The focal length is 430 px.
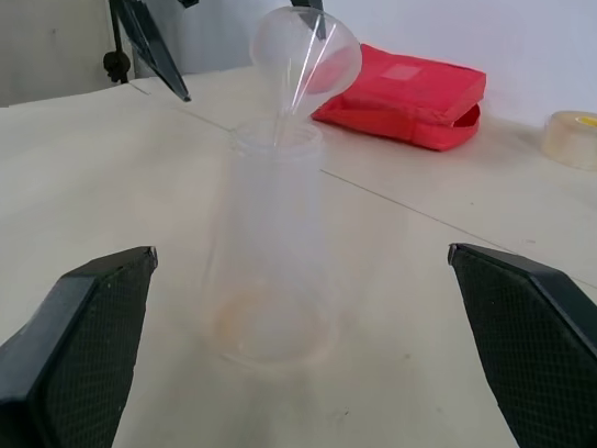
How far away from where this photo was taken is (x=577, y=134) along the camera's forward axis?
56.6cm

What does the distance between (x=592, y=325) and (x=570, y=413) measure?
0.044 feet

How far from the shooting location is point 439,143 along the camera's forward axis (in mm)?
564

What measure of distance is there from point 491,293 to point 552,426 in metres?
0.03

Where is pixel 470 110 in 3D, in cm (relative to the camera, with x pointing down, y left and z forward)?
(-15.3, -23.0, 58.8)

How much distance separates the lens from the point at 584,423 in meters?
0.06

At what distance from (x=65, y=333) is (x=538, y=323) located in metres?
0.07

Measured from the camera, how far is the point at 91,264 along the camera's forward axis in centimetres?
8.1

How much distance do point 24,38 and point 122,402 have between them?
109.7cm

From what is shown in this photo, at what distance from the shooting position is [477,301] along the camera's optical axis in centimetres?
9.0

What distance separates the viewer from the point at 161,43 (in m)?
0.26

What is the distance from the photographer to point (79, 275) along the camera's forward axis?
74mm

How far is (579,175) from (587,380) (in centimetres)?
56.2

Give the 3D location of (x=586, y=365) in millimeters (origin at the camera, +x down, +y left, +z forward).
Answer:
(20, -40, 61)

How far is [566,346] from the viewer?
6.5 cm

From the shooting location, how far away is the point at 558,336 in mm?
66

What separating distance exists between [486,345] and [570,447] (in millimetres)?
24

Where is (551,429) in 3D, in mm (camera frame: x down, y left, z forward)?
(32, -39, 68)
